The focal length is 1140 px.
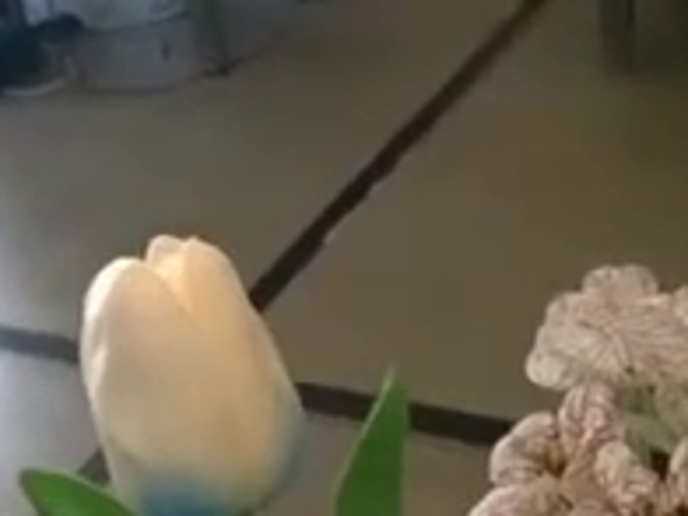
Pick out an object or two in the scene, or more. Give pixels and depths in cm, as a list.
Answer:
- white tulip bud (191, 380): 17.2 cm

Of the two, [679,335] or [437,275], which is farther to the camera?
[437,275]

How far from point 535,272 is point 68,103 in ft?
5.495

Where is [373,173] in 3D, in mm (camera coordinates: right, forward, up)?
(69, 2691, 190)

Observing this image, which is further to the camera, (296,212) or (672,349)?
(296,212)

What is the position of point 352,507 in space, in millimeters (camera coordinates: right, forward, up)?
(1, 186, -41)

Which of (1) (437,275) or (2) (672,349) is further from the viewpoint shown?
(1) (437,275)

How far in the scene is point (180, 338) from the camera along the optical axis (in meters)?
0.173

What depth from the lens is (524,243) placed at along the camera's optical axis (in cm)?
233.2

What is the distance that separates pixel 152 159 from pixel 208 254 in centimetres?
281.6

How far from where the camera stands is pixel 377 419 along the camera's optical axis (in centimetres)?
18.6

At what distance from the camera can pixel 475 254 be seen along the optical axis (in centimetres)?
232.5

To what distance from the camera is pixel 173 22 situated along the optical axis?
3.555 meters

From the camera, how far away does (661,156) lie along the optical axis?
99.47 inches

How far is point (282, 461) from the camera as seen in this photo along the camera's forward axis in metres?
0.178

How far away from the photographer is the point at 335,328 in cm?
219.1

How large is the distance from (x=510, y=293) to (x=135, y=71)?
5.454ft

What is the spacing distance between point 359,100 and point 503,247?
2.799ft
